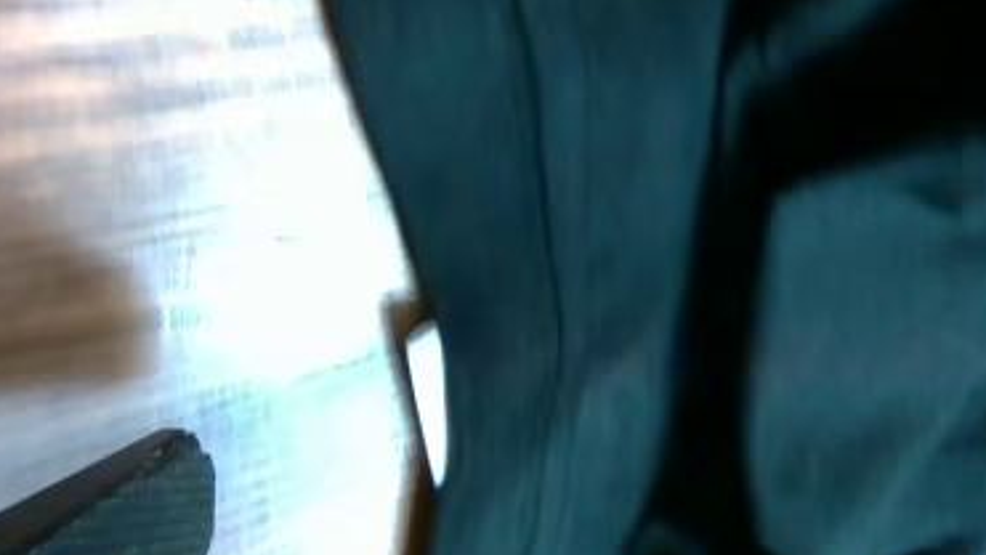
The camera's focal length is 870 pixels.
[INFO] TCP lateral offset to the black fabric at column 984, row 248: Right 7 cm
[INFO] end effector to the black fabric axial: 7 cm
